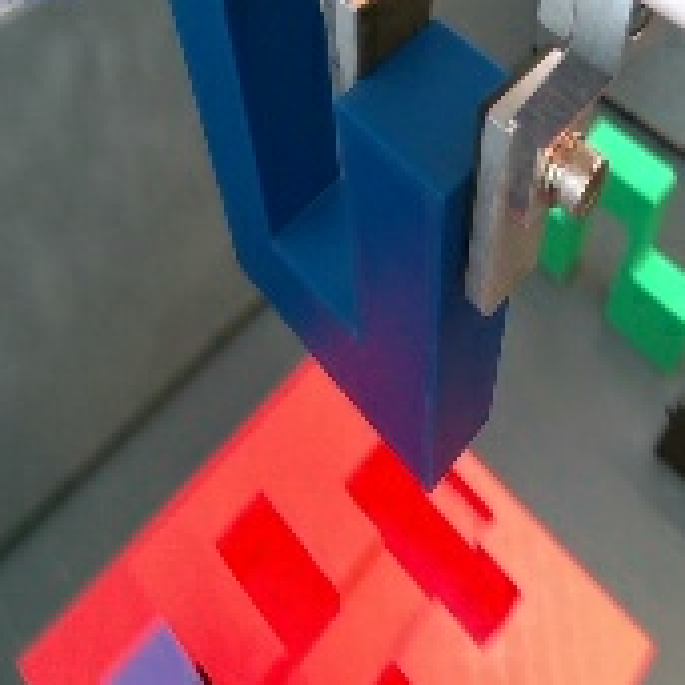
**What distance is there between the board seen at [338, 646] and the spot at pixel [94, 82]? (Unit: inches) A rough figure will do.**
12

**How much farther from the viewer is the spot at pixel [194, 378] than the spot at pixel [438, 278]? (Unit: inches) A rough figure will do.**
13

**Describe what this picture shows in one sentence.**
A metal gripper holds a blue U-shaped piece above a red board with cut-out slots, with a green piece lying on the grey surface behind.

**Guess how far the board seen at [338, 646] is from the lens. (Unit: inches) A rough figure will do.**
13

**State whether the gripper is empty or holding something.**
The gripper is holding something.

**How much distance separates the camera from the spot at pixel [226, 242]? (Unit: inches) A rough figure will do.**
19

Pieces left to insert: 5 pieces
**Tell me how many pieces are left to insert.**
5 pieces

